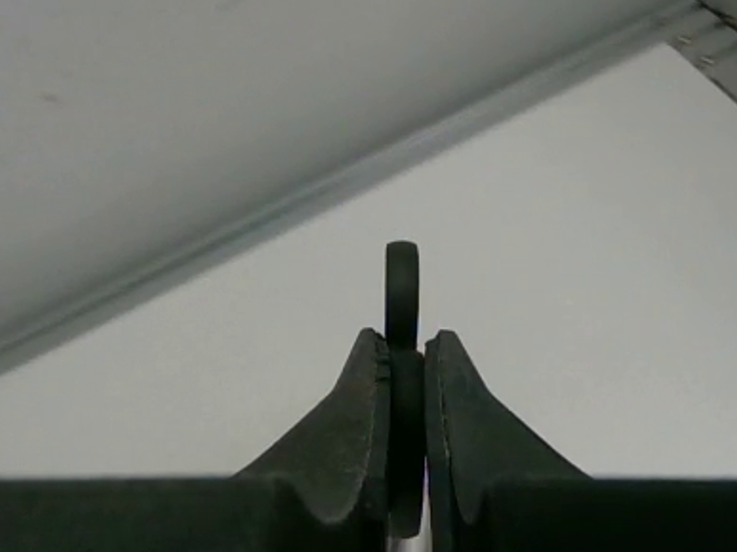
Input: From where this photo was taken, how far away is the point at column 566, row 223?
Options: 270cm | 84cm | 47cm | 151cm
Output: 47cm
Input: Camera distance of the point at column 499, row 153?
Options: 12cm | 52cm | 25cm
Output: 52cm
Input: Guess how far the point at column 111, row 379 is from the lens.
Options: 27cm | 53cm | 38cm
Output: 53cm
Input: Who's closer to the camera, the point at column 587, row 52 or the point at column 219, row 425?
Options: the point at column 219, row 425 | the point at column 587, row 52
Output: the point at column 219, row 425
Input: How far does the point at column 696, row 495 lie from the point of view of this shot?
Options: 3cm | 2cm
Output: 3cm
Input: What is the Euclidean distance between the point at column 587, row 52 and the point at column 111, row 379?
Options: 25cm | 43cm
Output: 43cm
